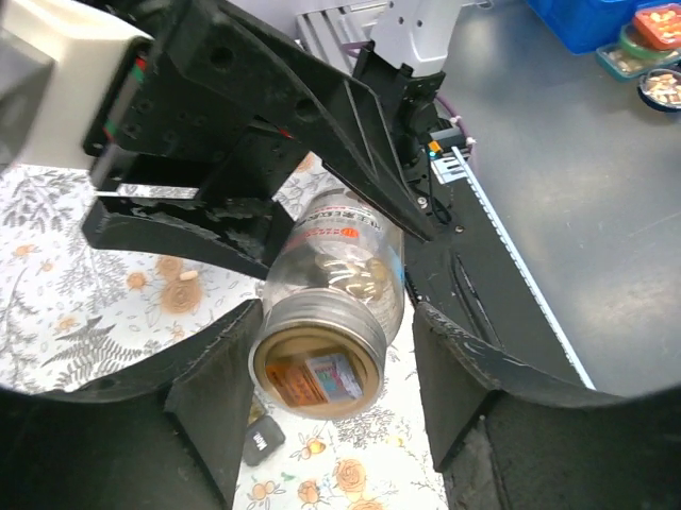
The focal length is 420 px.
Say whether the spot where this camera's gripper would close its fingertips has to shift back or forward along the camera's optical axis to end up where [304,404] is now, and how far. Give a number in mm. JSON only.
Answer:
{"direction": "back", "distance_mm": 23}

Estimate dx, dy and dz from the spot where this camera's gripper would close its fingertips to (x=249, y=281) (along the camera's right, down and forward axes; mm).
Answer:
(-100, 5, 309)

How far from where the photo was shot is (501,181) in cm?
51.5

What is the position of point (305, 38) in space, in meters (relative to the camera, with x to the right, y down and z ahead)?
(-0.056, -0.340, 0.636)

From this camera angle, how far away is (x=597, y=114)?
0.563 m

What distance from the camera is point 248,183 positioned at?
0.207 meters

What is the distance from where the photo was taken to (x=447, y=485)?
0.339 ft

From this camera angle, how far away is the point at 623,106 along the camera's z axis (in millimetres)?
569

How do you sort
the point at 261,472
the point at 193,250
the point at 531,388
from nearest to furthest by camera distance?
the point at 531,388 < the point at 193,250 < the point at 261,472

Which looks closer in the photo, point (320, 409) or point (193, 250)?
point (320, 409)

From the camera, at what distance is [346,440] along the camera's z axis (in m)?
0.386

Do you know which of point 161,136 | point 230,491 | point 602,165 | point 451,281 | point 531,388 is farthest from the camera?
point 602,165

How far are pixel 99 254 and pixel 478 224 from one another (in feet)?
1.443

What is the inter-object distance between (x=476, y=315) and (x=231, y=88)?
1.220 ft

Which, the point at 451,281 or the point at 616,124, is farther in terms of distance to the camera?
the point at 616,124

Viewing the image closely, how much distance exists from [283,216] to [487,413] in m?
0.169

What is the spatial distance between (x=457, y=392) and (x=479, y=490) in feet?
0.068

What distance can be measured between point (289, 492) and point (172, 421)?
34.6 cm

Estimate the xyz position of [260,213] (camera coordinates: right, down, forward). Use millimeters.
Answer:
(-42, -24, 215)

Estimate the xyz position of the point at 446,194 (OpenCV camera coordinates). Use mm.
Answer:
(124, -76, 495)

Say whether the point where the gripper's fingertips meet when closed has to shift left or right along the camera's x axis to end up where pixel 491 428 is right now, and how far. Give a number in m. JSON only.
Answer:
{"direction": "right", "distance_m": 0.029}

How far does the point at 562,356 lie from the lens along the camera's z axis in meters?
0.417

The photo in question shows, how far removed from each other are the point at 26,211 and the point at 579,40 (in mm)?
781

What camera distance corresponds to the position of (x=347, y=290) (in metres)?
0.131

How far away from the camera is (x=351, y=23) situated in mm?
653

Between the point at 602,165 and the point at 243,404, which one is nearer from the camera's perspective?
the point at 243,404

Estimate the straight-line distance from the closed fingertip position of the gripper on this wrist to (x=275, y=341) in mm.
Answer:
37
